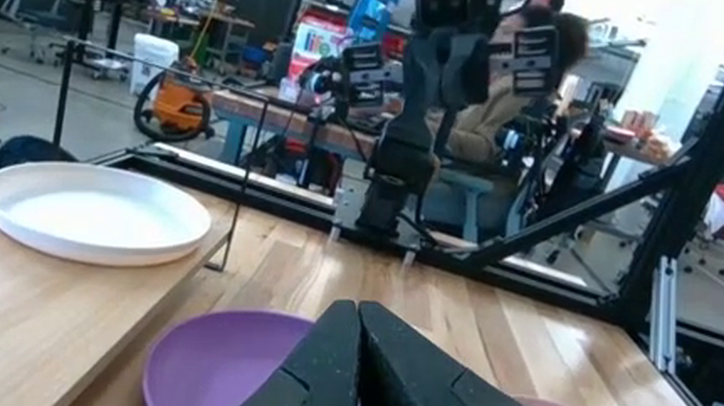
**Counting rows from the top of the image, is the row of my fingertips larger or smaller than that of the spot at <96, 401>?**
Smaller

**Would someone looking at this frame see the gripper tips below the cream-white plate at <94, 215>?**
Yes

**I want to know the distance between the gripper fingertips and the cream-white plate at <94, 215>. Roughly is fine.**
~44 cm

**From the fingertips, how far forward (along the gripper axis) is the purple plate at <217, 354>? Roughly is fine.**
~25 cm

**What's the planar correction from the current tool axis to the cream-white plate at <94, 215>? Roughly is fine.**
Left 21 cm; down 10 cm

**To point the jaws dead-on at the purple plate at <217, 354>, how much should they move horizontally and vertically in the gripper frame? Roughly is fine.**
Left 8 cm; down 17 cm

